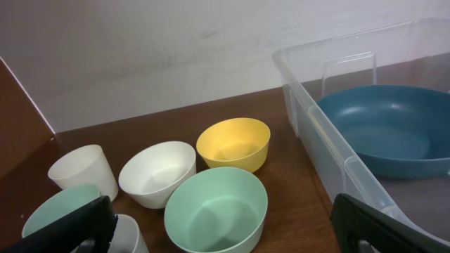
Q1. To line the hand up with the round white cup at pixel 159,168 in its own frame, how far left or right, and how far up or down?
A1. Move the gripper 11.3cm to the left and 16.5cm down.

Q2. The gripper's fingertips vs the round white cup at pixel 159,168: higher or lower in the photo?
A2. The gripper's fingertips are lower in the photo.

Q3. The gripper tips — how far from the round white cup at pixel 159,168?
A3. Close to 32.1cm.

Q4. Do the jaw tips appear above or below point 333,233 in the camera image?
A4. In the camera image, the jaw tips are above point 333,233.

